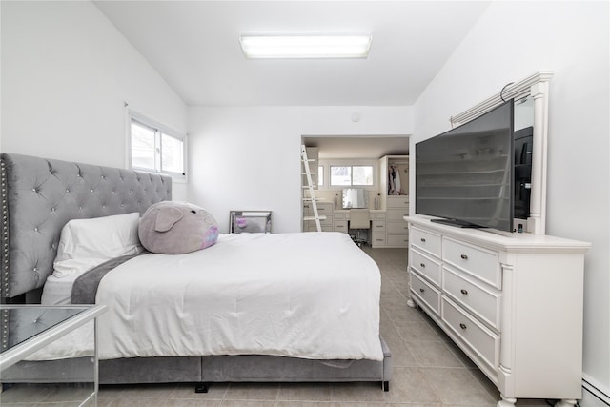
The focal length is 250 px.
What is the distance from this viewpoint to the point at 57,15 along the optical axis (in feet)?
5.10

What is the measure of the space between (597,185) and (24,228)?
275 cm

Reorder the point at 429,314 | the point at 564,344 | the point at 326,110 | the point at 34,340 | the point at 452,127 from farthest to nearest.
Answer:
the point at 326,110 > the point at 452,127 > the point at 429,314 > the point at 564,344 > the point at 34,340

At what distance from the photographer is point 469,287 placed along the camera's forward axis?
1458 mm

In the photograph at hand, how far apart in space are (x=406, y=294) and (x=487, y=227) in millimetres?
1472

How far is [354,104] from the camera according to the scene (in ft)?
11.6

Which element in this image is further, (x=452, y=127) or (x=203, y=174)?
(x=203, y=174)

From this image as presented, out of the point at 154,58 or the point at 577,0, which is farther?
the point at 154,58

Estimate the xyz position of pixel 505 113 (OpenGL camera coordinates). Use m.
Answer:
(1.09, 0.49, -1.37)

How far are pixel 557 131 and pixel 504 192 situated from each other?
455 millimetres

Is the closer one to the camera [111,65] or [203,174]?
[111,65]

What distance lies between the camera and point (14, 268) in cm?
119

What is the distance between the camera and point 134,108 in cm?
237

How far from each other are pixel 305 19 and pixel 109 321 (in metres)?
2.28

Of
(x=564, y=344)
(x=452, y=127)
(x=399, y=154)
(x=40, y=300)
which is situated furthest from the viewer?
(x=399, y=154)

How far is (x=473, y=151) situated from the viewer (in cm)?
164

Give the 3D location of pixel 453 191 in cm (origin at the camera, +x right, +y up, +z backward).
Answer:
(110, 9, -187)

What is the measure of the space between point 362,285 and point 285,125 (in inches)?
114

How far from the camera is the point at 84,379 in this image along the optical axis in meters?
0.98

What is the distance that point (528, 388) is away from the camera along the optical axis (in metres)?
1.17

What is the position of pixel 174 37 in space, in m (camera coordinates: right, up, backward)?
(-1.10, 1.41, -2.14)

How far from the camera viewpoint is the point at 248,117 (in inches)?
142

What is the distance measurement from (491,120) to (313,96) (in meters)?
2.23
